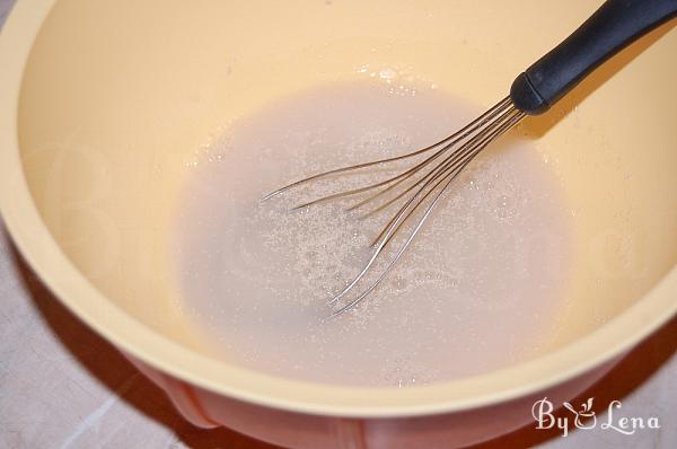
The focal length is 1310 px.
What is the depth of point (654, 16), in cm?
50.7
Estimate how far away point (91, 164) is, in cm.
55.7
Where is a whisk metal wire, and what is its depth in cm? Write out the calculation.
Pixel: (413, 186)
Edge pixels: (327, 301), (510, 103)
Span in pixels = √((510 − 327)² + (301 − 103)²) = 270 px
Real span ≈ 12.5 cm
Depth = focal length × real span / span in pixels = 1310 × 12.5 / 270 = 60.6 cm
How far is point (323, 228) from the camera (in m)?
0.607
